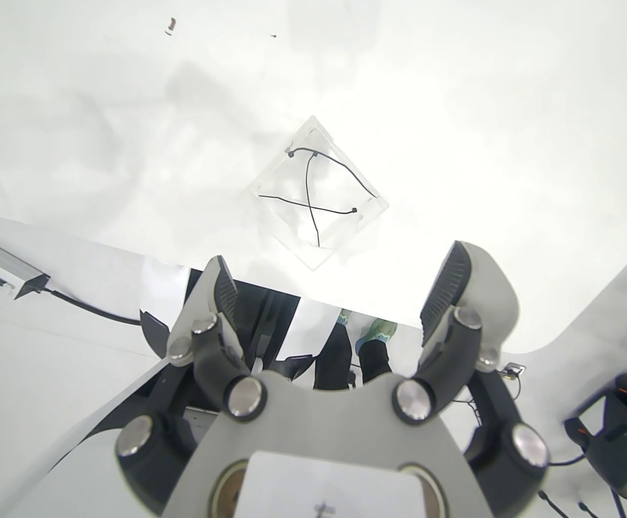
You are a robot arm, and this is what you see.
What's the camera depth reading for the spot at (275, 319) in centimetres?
about 70.5 centimetres
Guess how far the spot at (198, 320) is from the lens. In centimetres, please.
about 9.0 centimetres
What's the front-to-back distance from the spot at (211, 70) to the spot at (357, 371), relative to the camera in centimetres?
about 108.0 centimetres
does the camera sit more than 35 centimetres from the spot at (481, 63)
no
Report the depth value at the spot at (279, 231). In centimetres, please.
about 24.1 centimetres
